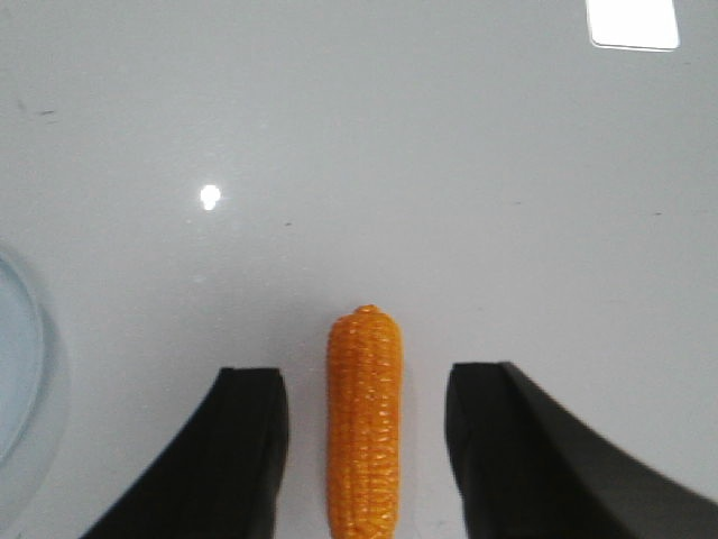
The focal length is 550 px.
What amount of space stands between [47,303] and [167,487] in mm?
324

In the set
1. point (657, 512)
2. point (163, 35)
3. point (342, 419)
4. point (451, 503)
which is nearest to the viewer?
point (657, 512)

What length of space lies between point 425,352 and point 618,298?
13.6cm

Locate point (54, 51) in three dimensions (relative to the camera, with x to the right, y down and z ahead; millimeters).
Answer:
(-231, -157, 427)

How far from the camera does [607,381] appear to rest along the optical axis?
0.35m

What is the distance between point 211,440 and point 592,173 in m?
0.39

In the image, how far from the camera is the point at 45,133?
15.73 inches

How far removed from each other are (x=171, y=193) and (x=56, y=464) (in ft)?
0.59

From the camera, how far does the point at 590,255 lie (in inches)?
14.99

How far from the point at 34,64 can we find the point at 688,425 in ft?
1.70

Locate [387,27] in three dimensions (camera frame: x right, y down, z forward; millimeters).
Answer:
(26, -186, 452)

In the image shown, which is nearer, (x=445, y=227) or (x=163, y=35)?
(x=445, y=227)

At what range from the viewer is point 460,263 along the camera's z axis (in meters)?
0.37

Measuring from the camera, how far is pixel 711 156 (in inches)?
16.39

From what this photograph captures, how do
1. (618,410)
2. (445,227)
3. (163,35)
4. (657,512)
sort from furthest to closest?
(163,35) → (445,227) → (618,410) → (657,512)

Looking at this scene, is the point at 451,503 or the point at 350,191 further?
the point at 350,191

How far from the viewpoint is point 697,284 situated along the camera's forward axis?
1.233ft

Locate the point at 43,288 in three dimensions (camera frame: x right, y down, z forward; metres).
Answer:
(-0.199, 0.020, 0.356)

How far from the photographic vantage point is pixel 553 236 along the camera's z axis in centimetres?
38.5

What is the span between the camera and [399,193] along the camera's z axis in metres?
0.39

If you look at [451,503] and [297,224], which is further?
[297,224]

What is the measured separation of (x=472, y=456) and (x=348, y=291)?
0.910 feet

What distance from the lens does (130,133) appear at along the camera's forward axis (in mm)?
403
